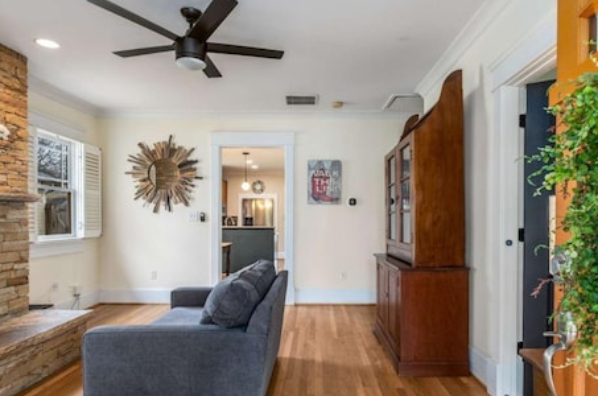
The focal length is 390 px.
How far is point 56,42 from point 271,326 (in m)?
2.95

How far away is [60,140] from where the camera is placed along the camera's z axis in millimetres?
4825

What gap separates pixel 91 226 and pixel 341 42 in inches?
153

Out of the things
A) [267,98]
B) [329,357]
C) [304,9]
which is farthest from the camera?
[267,98]

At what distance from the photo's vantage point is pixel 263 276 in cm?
250

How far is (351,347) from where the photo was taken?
357cm

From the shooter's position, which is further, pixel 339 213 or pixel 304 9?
pixel 339 213

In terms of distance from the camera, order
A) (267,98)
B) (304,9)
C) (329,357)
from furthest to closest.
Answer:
(267,98) > (329,357) > (304,9)

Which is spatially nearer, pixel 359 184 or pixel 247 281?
pixel 247 281

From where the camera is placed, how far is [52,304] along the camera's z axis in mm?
4239

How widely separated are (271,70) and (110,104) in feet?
7.94

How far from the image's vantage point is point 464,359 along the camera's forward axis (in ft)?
9.57

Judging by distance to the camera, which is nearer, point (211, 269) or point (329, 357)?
point (329, 357)

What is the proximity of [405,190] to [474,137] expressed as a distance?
0.71 m

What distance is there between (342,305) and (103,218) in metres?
3.43

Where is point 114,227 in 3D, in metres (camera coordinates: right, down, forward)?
(-2.48, 0.42, 5.41)

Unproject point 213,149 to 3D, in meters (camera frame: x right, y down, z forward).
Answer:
(-1.14, -0.63, 5.39)

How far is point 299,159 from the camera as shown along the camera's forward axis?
538 cm

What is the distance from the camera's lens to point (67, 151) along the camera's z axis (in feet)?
16.3

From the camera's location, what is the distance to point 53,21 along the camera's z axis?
3059 millimetres

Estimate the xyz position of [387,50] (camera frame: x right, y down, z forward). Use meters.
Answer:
(0.77, -1.25, 3.44)

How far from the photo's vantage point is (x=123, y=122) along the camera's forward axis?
5458 millimetres

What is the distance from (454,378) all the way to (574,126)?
2.66 meters
